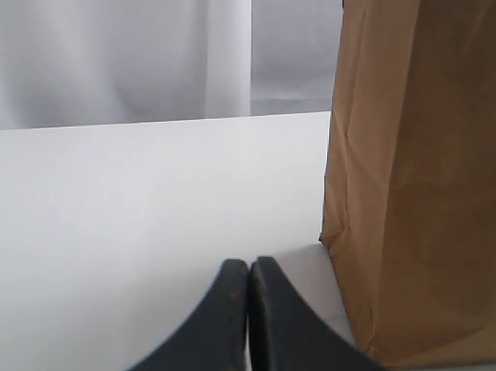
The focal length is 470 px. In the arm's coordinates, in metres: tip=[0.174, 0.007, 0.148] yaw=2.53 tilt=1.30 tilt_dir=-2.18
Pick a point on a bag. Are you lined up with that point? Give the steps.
Bag: at (436, 235)
Going straight down, the gripper lands: below the image
Gap right in the image ≈ 0.101 m
Gap up in the image ≈ 0.112 m
Image right, in the arm's axes = (cos(yaw), sin(yaw)) = (cos(2.53), sin(2.53)) = (-0.819, 0.574)
Image up, in the arm's axes = (-sin(yaw), cos(yaw)) = (-0.574, -0.819)
Move = gap right * image right + gap up * image up = 0.101 * (-0.819, 0.574) + 0.112 * (-0.574, -0.819) = (-0.147, -0.034) m
Target = tip + move = (0.174, 0.007) + (-0.147, -0.034) = (0.027, -0.027) m
Length of the move = sqrt((-0.147)^2 + (-0.034)^2) = 0.151 m
Lined up (within 0.02 m)? 0.151 >= 0.02, so no
